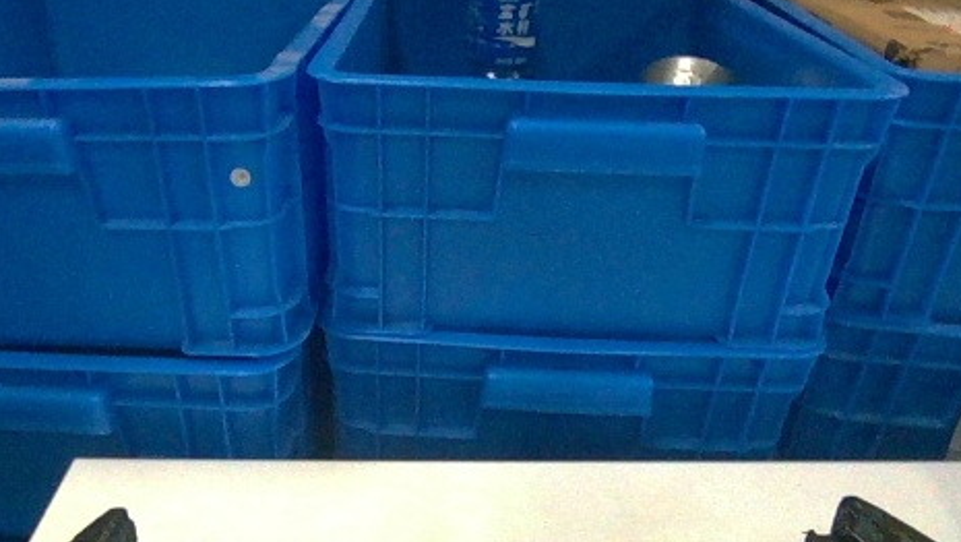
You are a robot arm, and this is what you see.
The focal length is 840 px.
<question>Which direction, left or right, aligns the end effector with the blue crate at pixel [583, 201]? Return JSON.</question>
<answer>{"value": "right"}</answer>
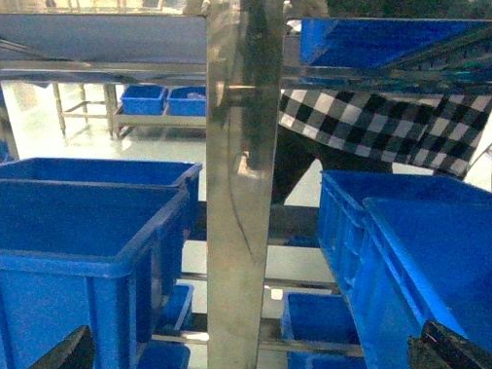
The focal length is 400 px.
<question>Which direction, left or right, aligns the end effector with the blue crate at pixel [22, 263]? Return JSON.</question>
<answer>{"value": "left"}</answer>
